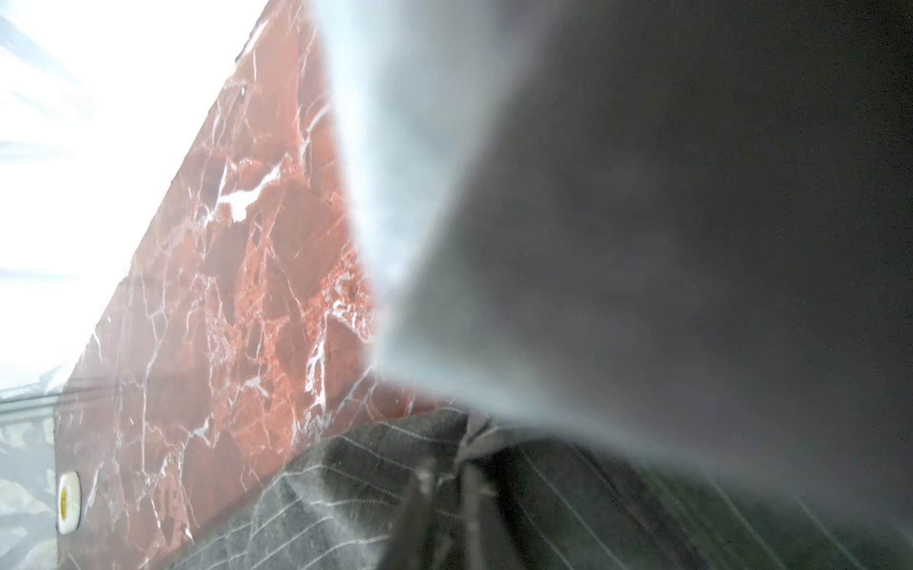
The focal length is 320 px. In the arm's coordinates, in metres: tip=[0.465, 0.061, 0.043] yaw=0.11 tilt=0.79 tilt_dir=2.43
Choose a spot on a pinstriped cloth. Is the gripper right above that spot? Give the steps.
Pinstriped cloth: at (321, 493)
Spot straight below the gripper: (476, 445)
Error right in the picture ≈ -0.060 m
Error up in the picture ≈ -0.024 m
Picture right, in the arm's axes = (cos(yaw), sin(yaw)) = (cos(0.11), sin(0.11)) = (0.994, 0.110)
Picture up, in the arm's axes = (-sin(yaw), cos(yaw)) = (-0.110, 0.994)
Move = error right × picture right + error up × picture up = -0.060 × (0.994, 0.110) + (-0.024) × (-0.110, 0.994) = (-0.057, -0.030) m
New position = tip + move = (0.465, 0.061) + (-0.057, -0.030) = (0.408, 0.031) m
Length of the move = √((-0.057)² + (-0.030)²) = 0.064 m
Lined up (within 0.02 m)? 0.064 ≥ 0.02, so no
